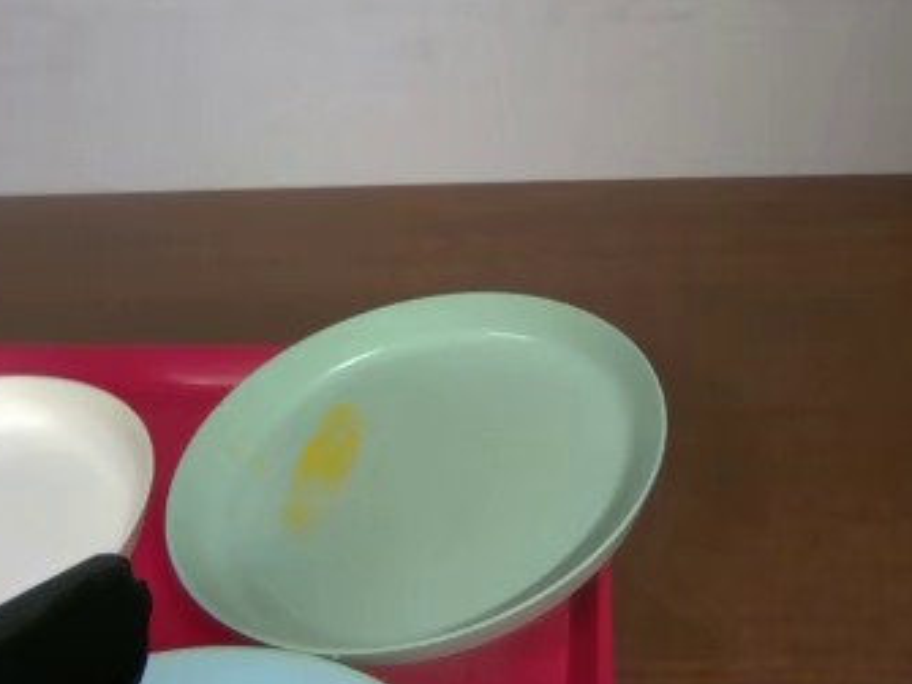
Input: What does the green plate at (415,475) measure across?
A. 33.8 cm
B. 18.4 cm
Output: B. 18.4 cm
